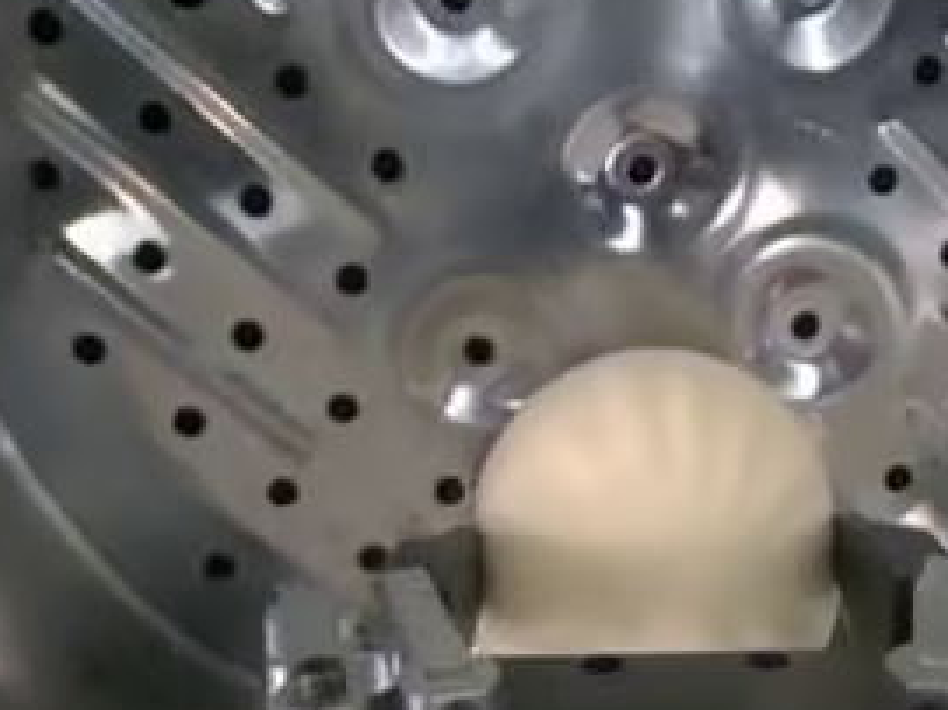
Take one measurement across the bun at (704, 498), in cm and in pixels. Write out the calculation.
Actual size ≈ 7.3 cm
Edges: (477, 504), (831, 496)
Apparent size = √((831 − 477)² + (504 − 496)²) = 354 px
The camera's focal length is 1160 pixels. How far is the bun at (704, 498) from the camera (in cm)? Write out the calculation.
Depth = focal length × actual size ÷ apparent size = 1160 × 7.3 ÷ 354 = 23.9 cm
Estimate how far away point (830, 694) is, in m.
0.162
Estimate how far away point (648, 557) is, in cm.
23.3
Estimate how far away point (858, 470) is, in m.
0.268
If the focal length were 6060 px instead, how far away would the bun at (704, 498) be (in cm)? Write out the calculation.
Depth = focal length × actual size ÷ apparent size = 6060 × 7.3 ÷ 354 = 125.0 cm
